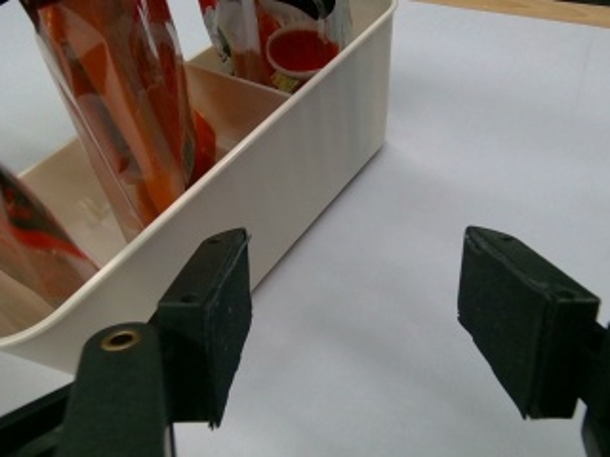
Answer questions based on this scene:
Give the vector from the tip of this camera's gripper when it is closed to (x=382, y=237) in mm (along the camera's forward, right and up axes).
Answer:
(118, 30, 2)

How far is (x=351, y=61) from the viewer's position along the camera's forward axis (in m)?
0.189

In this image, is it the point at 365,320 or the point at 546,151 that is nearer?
the point at 365,320

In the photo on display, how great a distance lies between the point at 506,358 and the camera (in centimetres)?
7.9

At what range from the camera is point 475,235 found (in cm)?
9.2

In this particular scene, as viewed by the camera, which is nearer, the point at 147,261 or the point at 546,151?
the point at 147,261

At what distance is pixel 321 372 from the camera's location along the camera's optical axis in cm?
19.1

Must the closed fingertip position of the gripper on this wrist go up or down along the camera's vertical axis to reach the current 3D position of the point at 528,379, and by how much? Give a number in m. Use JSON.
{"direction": "down", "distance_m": 0.020}

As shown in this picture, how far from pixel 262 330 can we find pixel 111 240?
0.120 m

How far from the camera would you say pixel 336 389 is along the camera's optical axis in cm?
18.5

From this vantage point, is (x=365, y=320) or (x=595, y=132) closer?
(x=365, y=320)

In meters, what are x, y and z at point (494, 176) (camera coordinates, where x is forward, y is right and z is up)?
(0.245, 0.114, 0.032)

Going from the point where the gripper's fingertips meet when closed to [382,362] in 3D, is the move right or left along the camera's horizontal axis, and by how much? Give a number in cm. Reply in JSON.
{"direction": "right", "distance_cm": 2.3}

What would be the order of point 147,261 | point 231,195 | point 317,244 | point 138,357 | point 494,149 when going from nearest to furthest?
point 138,357 → point 147,261 → point 231,195 → point 317,244 → point 494,149

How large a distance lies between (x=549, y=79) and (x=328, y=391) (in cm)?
26.6

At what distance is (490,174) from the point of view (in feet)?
0.806

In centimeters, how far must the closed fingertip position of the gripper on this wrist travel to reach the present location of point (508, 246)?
4.0

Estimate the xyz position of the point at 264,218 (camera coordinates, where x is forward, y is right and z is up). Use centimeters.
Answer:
(18.7, -1.8, 0.5)

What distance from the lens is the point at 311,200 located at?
21.9 centimetres

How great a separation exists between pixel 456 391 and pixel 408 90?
0.218 meters

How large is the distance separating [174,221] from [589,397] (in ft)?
0.400

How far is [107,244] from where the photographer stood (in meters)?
0.260

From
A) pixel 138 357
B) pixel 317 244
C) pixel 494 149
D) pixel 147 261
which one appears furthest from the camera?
pixel 494 149

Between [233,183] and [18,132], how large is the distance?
309 millimetres

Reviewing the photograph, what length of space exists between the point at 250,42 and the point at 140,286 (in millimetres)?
156

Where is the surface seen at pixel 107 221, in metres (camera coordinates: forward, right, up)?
(0.269, -0.126, 0.004)

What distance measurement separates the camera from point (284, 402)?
18.5 centimetres
